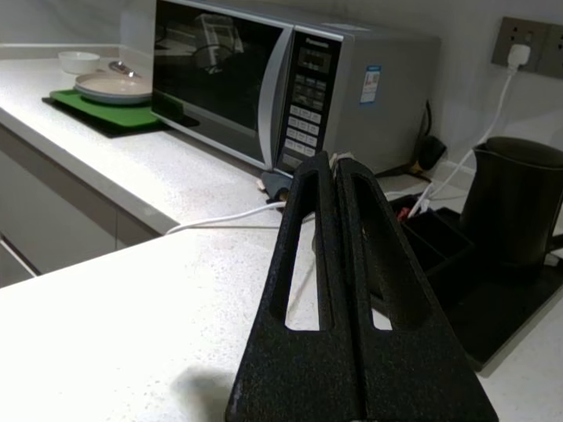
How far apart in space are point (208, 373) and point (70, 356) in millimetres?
134

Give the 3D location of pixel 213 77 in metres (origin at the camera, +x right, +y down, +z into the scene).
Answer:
(-0.128, -0.254, 0.972)

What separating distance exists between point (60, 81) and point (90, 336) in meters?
1.05

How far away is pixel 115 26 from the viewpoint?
1.72 m

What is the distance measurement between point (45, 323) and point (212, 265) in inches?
8.47

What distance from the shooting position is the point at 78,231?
106.6 cm

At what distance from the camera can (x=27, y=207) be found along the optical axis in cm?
122.3

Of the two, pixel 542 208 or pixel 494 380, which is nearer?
pixel 494 380

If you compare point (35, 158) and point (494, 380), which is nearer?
point (494, 380)

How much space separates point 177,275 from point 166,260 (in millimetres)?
40

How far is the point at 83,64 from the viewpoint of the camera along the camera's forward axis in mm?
1470

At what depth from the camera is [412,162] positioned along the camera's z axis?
1.11 meters

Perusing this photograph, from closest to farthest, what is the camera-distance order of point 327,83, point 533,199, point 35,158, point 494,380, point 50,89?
point 494,380 < point 533,199 < point 327,83 < point 35,158 < point 50,89

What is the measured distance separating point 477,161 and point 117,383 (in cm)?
55.3

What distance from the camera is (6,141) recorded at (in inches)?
47.87

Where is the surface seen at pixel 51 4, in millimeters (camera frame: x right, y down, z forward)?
(-696, -628, 1551)

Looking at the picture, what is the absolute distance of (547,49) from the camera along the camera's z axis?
0.90 metres

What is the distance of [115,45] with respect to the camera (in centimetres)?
175.0

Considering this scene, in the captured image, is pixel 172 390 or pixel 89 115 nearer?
pixel 172 390

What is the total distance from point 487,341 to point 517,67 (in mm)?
561

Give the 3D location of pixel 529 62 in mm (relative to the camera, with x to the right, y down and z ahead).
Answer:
(455, -272, 924)

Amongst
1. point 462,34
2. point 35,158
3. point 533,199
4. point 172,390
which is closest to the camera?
point 172,390

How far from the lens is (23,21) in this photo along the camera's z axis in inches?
59.88
